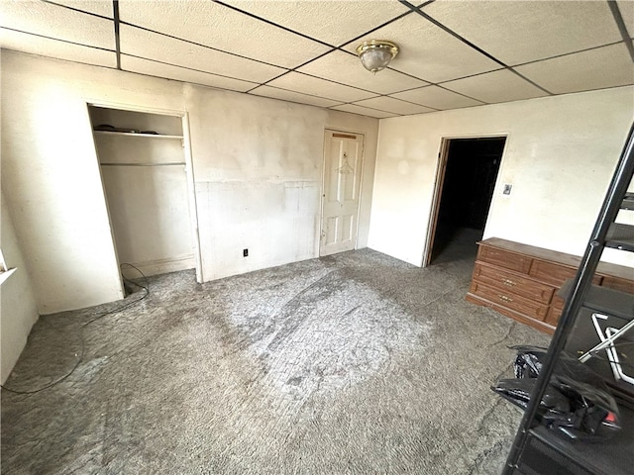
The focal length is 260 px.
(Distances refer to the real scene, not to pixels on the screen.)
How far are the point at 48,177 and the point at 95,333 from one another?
142 centimetres

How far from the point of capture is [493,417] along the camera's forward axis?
5.35 feet

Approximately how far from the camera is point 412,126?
154 inches

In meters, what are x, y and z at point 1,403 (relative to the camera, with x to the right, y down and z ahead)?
(-1.96, 1.03, 1.61)

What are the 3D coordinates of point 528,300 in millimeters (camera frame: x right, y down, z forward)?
(2145, 638, 2621)

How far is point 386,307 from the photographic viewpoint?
9.41ft

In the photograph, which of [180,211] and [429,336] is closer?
[429,336]

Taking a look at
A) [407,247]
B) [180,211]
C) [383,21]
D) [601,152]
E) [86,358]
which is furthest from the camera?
[407,247]

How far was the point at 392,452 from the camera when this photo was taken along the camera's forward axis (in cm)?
141

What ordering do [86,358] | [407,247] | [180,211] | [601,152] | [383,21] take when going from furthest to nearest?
[407,247] > [180,211] > [601,152] > [86,358] > [383,21]

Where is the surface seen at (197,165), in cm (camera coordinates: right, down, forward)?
(-134, -81, 290)

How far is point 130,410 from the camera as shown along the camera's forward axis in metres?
1.59

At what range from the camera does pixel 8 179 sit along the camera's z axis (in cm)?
210

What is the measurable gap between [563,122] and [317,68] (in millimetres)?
2483

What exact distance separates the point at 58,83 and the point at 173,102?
2.79 feet

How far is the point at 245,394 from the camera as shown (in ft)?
5.72

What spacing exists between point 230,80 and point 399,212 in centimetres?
303

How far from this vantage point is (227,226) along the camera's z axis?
3.29m

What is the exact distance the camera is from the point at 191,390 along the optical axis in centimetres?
175

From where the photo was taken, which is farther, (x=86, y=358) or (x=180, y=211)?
(x=180, y=211)

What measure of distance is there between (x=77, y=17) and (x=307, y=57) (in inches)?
52.9

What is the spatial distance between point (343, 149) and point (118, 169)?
3002 millimetres
